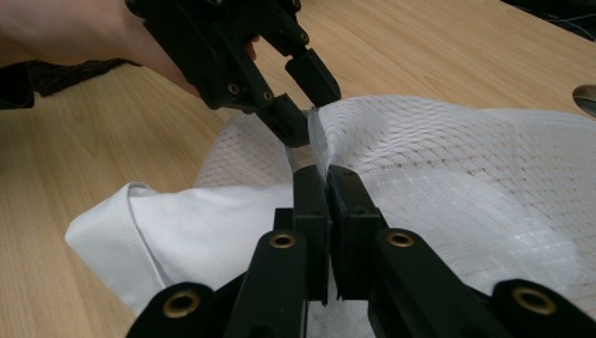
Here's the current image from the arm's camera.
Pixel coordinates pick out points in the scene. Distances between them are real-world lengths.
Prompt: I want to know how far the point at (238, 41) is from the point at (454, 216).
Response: Around 0.181 m

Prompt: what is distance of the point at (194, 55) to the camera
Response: Around 0.154 m

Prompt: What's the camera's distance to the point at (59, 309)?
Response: Around 0.190 m

